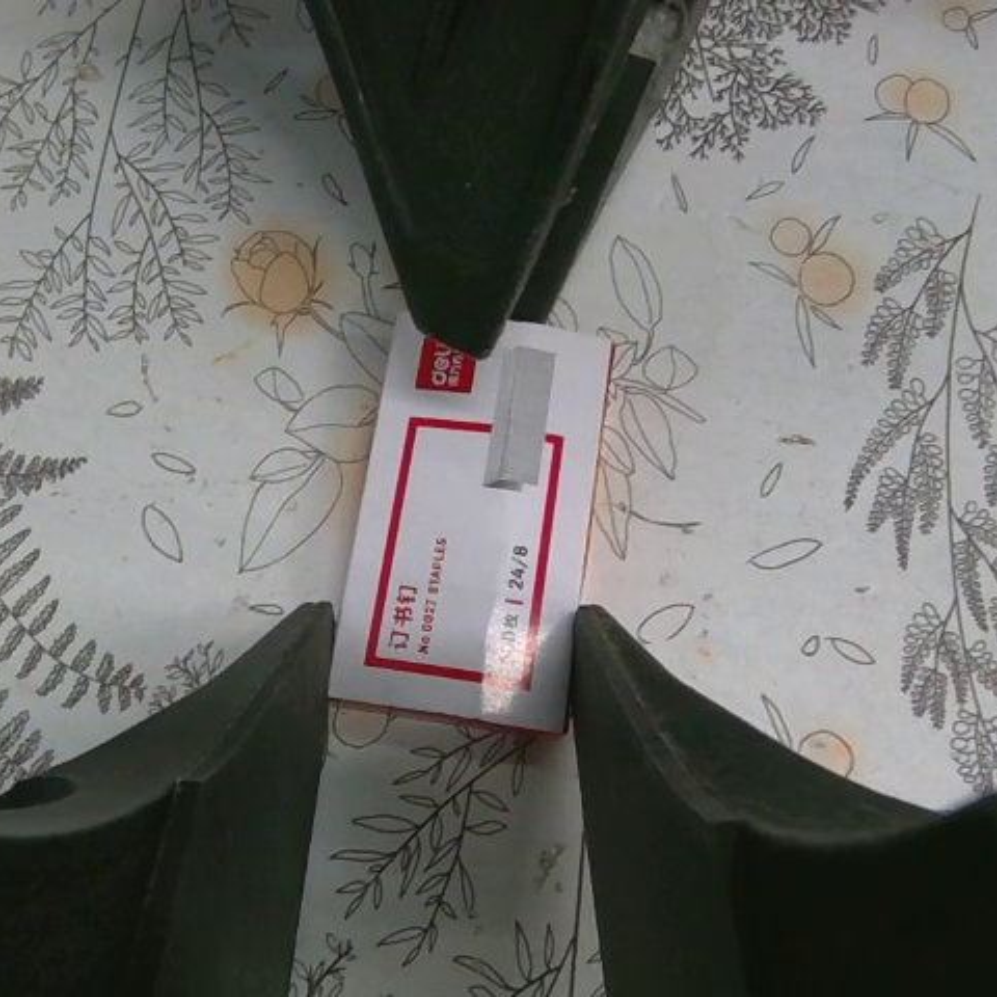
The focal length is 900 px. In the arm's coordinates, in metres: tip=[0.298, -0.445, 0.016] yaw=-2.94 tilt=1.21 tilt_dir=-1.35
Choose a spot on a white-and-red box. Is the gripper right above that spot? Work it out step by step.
White-and-red box: at (466, 570)
Where the gripper would land: (454, 620)
Error right in the image ≈ 0.002 m
Error up in the image ≈ 0.007 m
Image right, in the arm's axes = (cos(yaw), sin(yaw)) = (cos(-2.94), sin(-2.94)) = (-0.980, -0.200)
Image up, in the arm's axes = (-sin(yaw), cos(yaw)) = (0.200, -0.980)
Move = error right · image right + error up · image up = 0.002 · (-0.980, -0.200) + 0.007 · (0.200, -0.980) = (-0.001, -0.007) m
Target = tip + move = (0.298, -0.445) + (-0.001, -0.007) = (0.297, -0.452) m
Distance to move = √((-0.001)² + (-0.007)²) = 0.007 m
Lined up (within 0.02 m)? 0.007 < 0.02, so yes
